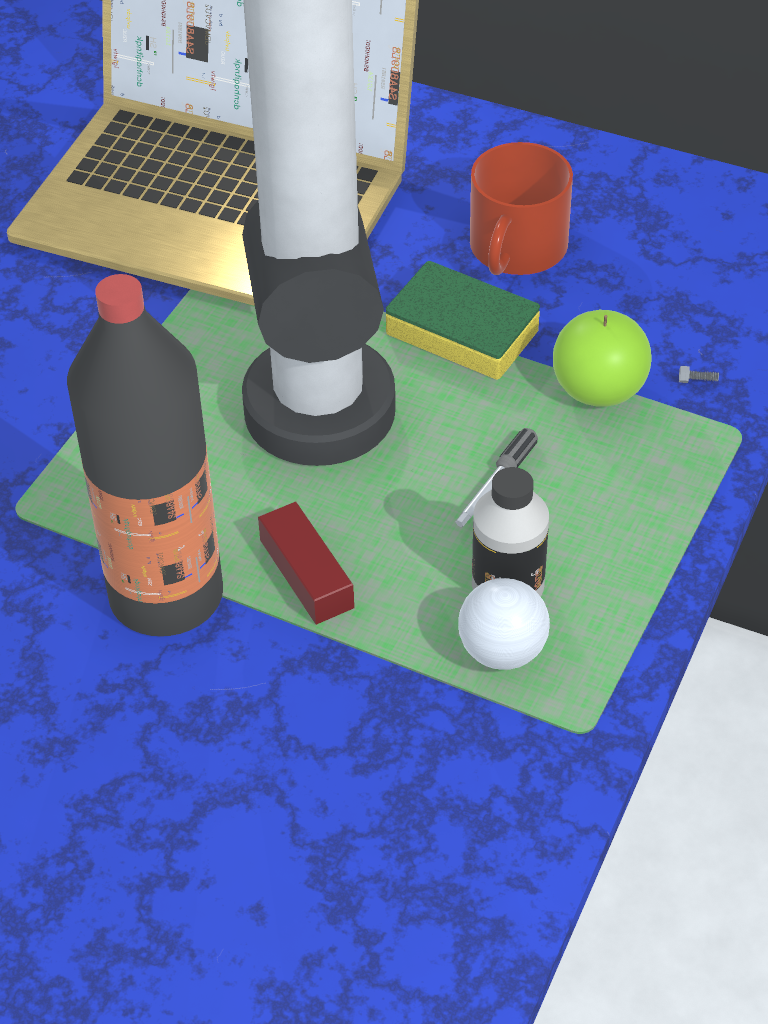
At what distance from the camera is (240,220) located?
1.800 metres

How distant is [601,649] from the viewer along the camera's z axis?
1.494 m

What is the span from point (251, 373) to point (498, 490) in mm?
290

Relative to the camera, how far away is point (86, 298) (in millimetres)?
1759

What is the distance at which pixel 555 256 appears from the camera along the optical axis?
1769 millimetres

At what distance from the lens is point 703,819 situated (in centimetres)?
229.9

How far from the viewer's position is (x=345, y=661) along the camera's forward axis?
1.494 m

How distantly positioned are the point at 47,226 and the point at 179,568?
47.9 centimetres

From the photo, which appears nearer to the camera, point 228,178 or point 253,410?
point 253,410

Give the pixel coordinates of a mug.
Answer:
(520, 227)

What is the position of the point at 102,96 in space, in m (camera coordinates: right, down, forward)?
(-0.273, -0.402, 1.947)

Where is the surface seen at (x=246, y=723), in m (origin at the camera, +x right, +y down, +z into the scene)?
(-0.100, 0.153, 1.459)

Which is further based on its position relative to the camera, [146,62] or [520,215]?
[146,62]

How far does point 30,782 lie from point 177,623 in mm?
163

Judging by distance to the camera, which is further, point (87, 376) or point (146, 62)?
point (146, 62)

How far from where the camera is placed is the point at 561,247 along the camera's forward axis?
5.807ft

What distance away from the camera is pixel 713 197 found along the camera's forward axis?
183.3 centimetres

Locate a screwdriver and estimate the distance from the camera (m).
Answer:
(504,460), 1.599 m

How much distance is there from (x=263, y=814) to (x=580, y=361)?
45.8 cm
